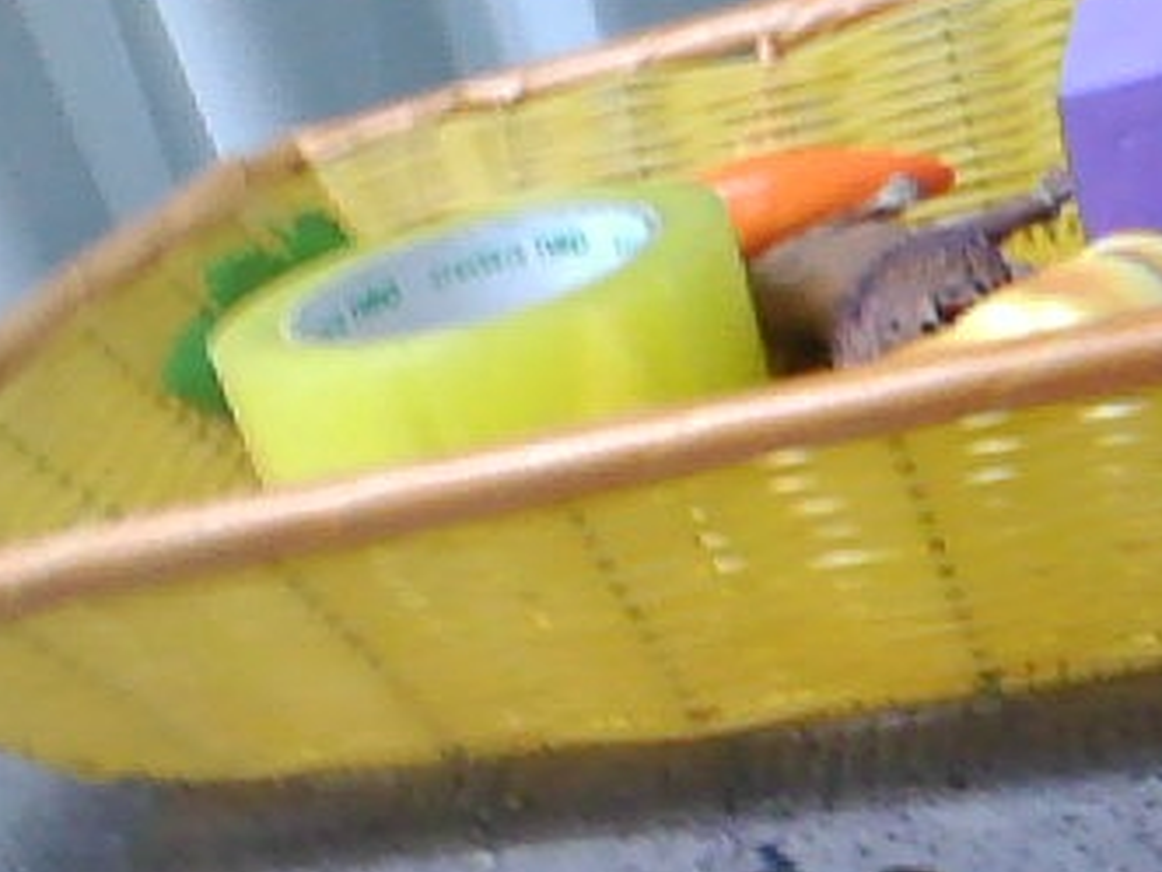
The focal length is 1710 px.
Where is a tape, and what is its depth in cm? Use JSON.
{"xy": [519, 316], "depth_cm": 32.4}
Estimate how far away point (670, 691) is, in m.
0.27
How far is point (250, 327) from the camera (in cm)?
36.1
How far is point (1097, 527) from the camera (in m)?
0.23
